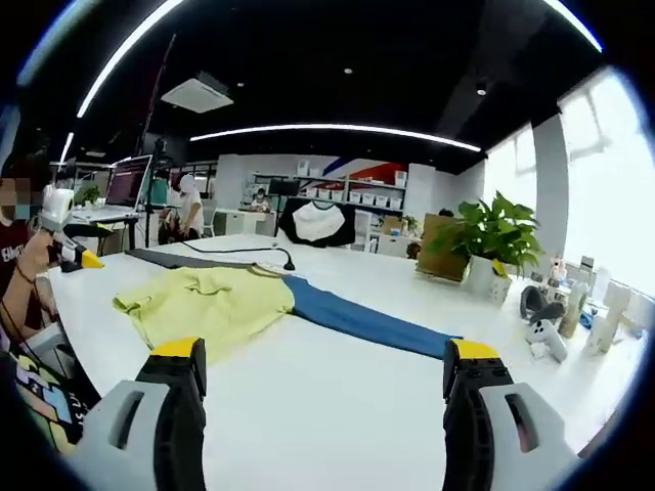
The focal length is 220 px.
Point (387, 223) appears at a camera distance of 3.13 m.
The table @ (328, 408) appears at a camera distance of 0.17 m.
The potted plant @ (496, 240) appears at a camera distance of 0.51 m.
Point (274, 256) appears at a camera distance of 0.81 m.
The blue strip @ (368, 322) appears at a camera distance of 0.37 m.
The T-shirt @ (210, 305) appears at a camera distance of 0.33 m.
